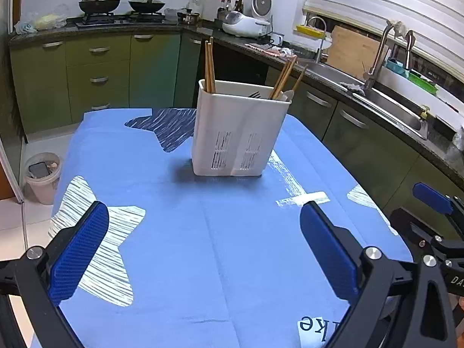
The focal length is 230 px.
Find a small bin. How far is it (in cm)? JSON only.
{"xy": [238, 124], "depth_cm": 35.2}
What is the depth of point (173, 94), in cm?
194.4
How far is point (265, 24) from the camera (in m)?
1.50
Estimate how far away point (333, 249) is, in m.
0.07
